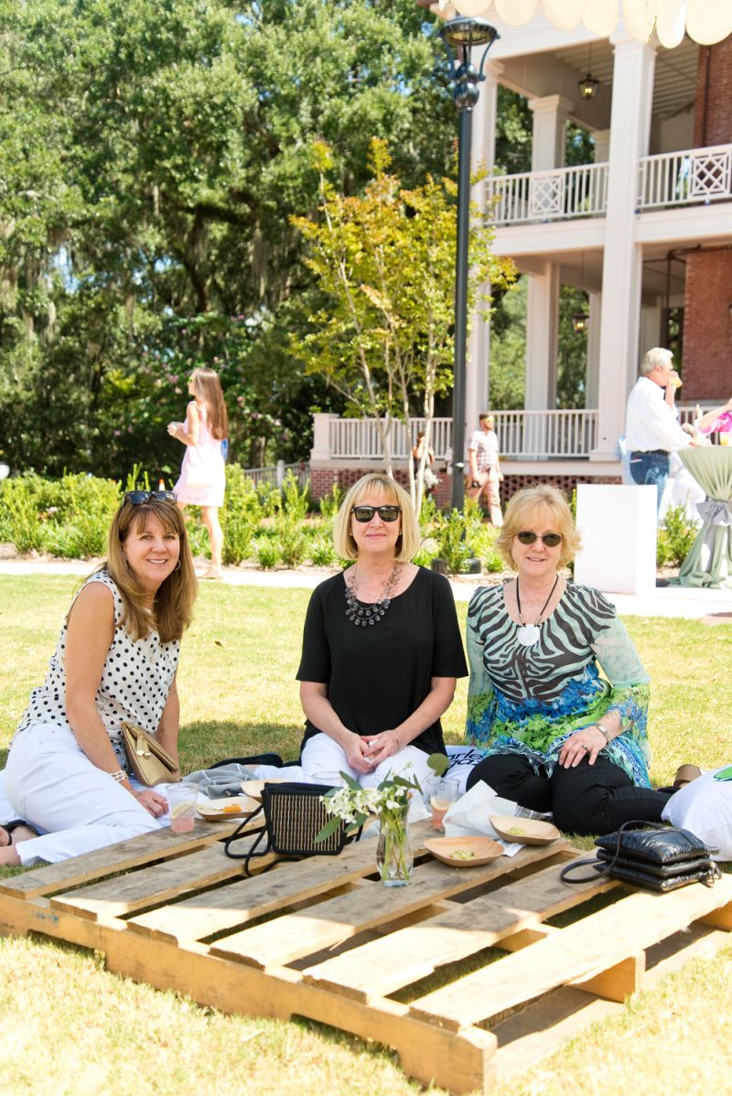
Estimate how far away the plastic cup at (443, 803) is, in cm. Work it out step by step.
Edge pixels: (447, 778), (435, 829)
Actual span ≈ 18.7 cm
Span in pixels = sqrt((447 - 435)^2 + (829 - 778)^2) = 52 px
Focal length ≈ 1160 px
Depth = focal length * actual span / span in pixels = 1160 * 18.7 / 52 = 417.2 cm
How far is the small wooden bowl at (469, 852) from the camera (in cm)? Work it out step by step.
Edge pixels: (426, 850), (504, 850)
Actual span ≈ 22.8 cm
Span in pixels = 504 - 426 = 78 px
Depth = focal length * actual span / span in pixels = 1160 * 22.8 / 78 = 339.1 cm
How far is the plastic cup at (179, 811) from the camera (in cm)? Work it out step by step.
Edge pixels: (180, 782), (186, 833)
Actual span ≈ 16.4 cm
Span in pixels = sqrt((186 - 180)^2 + (833 - 782)^2) = 51 px
Depth = focal length * actual span / span in pixels = 1160 * 16.4 / 51 = 373.0 cm
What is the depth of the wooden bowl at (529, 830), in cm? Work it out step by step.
Edge pixels: (492, 828), (560, 835)
Actual span ≈ 21.3 cm
Span in pixels = sqrt((560 - 492)^2 + (835 - 828)^2) = 68 px
Depth = focal length * actual span / span in pixels = 1160 * 21.3 / 68 = 363.4 cm
